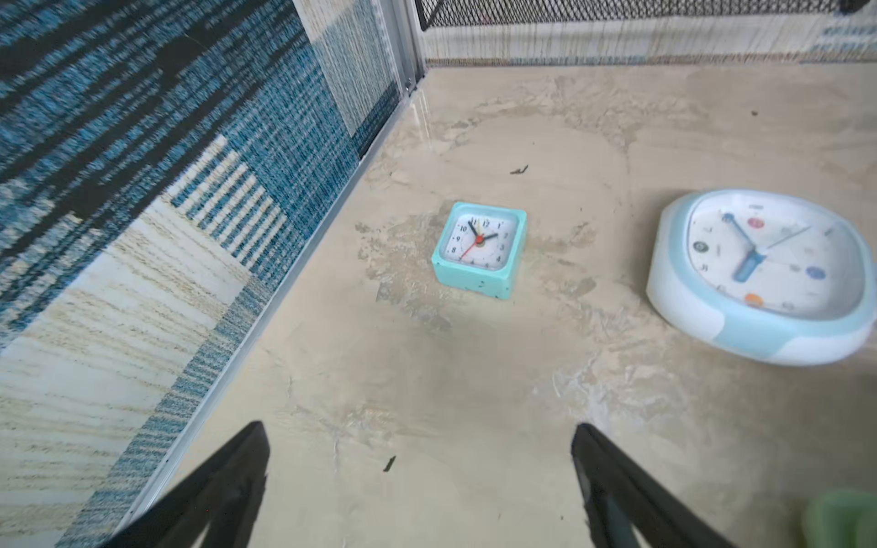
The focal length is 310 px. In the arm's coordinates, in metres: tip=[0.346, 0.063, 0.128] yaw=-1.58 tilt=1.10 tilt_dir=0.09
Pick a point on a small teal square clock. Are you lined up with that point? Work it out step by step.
Small teal square clock: at (479, 249)
Spot straight below the gripper: (461, 469)
Offset right in the picture ≈ 0.026 m
Offset up in the picture ≈ 0.126 m
Picture right, in the arm's axes = (cos(yaw), sin(yaw)) = (cos(-1.58), sin(-1.58)) = (-0.009, -1.000)
Picture up, in the arm's axes = (-sin(yaw), cos(yaw)) = (1.000, -0.009)
Move = offset right × picture right + offset up × picture up = 0.026 × (-0.009, -1.000) + 0.126 × (1.000, -0.009) = (0.126, -0.027) m
New position = tip + move = (0.346, 0.063) + (0.126, -0.027) = (0.472, 0.036) m
Distance to move = √(0.126² + (-0.027)²) = 0.129 m
Lined up (within 0.02 m)? 0.129 ≥ 0.02, so no
